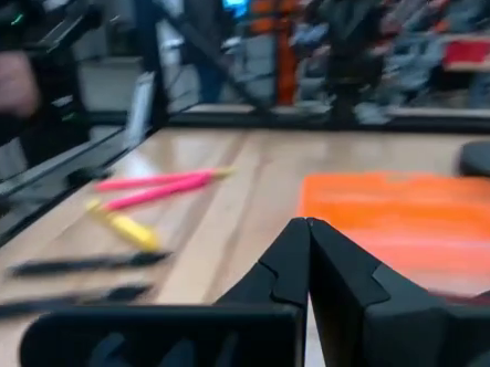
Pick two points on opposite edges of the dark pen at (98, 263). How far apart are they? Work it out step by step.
True span ≈ 13.6 cm
Edges: (9, 270), (165, 258)
Span in the image = √((165 − 9)² + (270 − 258)²) = 156 px
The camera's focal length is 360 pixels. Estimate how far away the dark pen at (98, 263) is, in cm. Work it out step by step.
Depth = focal length × true span ÷ span in the image = 360 × 13.6 ÷ 156 = 31.4 cm
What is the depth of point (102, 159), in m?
0.554
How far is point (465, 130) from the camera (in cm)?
63.5
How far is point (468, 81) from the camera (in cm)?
210.5
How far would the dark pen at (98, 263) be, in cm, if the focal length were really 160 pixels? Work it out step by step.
Depth = focal length × true span ÷ span in the image = 160 × 13.6 ÷ 156 = 13.9 cm
